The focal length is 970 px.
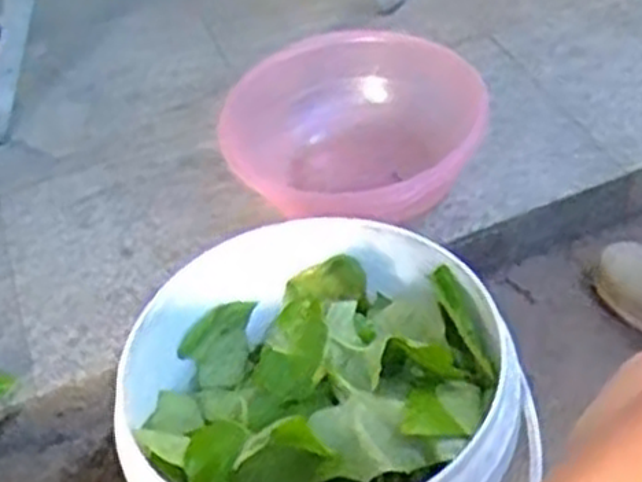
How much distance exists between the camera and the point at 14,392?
2.877 feet

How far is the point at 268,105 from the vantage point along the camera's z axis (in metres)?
0.995

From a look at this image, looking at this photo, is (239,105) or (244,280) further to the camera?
(239,105)

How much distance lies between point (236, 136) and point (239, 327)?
0.277 metres

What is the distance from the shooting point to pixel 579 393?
0.880m

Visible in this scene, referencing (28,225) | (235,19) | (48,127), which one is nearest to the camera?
(28,225)

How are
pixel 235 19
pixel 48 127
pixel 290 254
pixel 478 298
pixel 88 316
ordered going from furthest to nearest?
pixel 235 19 > pixel 48 127 > pixel 88 316 > pixel 290 254 > pixel 478 298

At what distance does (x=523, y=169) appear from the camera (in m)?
1.003

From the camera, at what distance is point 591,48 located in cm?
115.6

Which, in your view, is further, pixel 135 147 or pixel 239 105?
pixel 135 147

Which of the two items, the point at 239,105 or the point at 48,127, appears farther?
the point at 48,127

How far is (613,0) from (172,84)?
0.558 meters

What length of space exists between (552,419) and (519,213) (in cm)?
20.8

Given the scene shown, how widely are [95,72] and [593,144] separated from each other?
0.612m

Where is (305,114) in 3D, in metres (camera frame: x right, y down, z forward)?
(-0.016, -0.132, 1.013)

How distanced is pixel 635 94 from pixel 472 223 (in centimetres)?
27.3

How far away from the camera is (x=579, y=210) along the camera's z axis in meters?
0.972

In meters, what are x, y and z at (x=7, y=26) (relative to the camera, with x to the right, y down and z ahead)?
(-0.341, -0.233, 1.071)

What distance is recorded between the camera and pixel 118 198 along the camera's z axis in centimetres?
106.6

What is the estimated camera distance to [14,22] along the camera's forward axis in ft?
3.508

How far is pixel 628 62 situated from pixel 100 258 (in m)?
0.645

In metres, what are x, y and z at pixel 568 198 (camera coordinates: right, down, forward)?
(0.251, -0.043, 0.975)

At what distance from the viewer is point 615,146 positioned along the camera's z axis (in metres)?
1.017
